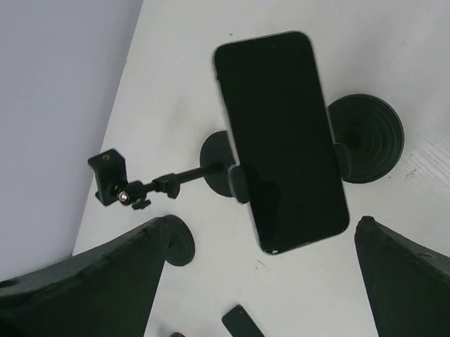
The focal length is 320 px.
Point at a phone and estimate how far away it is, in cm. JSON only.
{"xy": [282, 135], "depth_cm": 21.6}
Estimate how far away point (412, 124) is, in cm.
36.9
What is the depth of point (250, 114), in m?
0.211
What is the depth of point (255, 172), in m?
0.214
